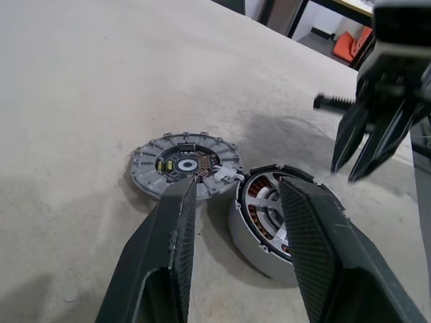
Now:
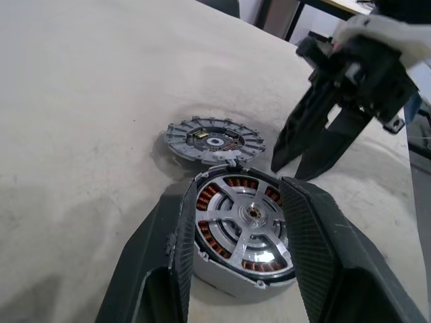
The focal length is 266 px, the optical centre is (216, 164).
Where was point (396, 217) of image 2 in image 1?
[401, 215]
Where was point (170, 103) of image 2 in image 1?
[186, 102]
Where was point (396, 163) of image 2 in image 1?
[400, 163]
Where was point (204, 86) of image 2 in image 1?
[216, 85]
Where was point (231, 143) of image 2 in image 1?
moved
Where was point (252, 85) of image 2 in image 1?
[262, 85]
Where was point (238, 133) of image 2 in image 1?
moved
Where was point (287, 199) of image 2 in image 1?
on the gripper
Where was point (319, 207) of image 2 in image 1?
on the gripper
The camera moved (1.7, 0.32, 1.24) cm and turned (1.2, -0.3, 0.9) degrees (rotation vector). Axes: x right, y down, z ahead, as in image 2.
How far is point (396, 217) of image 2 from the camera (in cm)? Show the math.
Same point in image 1: (401, 215)
Lens distortion: small
Without the rotation = (401, 215) rotated by (-1.2, 0.3, -0.9) degrees = (405, 218)
Shift in x = 405 - 396 = 9 px, too small to triangulate
Depth ≈ 26.6 cm
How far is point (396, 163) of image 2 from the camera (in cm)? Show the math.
Same point in image 1: (400, 163)
Lens distortion: small
Without the rotation = (400, 163) rotated by (-1.2, 0.3, -0.9) degrees = (402, 166)
Shift in x = 402 - 396 = 6 px, too small to triangulate
Depth ≈ 35.4 cm
